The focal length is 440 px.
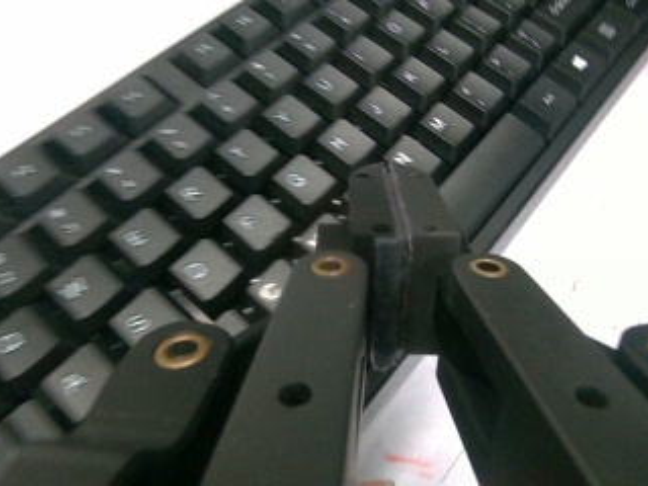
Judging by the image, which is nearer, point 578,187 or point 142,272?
point 142,272

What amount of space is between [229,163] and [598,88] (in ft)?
0.44

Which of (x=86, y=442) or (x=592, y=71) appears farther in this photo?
(x=592, y=71)

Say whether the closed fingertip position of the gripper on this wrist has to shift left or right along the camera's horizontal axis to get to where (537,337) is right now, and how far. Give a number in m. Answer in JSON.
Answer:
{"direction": "right", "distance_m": 0.018}

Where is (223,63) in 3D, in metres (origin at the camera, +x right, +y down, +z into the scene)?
(-0.033, -0.060, 0.150)

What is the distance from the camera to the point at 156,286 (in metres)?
0.12

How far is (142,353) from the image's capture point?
0.06 metres

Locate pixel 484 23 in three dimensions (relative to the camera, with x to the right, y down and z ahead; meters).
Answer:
(0.060, -0.082, 0.159)

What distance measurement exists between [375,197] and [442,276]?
2.4 cm

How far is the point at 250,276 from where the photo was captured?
0.12m

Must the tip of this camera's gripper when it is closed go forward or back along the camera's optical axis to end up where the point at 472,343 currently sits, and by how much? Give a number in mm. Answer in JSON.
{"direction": "back", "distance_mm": 38}

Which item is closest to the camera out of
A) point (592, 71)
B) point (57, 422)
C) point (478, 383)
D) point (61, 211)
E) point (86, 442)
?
point (86, 442)

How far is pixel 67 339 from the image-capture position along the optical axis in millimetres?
113

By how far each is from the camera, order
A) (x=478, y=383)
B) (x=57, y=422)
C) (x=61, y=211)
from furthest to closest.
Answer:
1. (x=61, y=211)
2. (x=57, y=422)
3. (x=478, y=383)

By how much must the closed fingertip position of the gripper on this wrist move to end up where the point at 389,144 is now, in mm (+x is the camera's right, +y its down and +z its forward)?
(9, -27, 32)

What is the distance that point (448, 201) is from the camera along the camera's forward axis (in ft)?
0.42

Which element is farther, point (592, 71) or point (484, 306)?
point (592, 71)

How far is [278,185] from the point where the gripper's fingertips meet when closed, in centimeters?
3.6

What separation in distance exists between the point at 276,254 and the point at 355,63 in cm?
7.3

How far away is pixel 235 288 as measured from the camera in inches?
4.66

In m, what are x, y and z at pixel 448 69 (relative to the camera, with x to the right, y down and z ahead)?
(0.044, -0.060, 0.150)

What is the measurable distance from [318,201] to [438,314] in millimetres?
56

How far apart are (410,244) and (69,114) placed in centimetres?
12.1

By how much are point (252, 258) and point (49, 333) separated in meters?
0.05

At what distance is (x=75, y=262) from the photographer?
122 mm

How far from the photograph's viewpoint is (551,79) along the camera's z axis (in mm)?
150

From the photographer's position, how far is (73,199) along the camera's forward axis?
127 mm
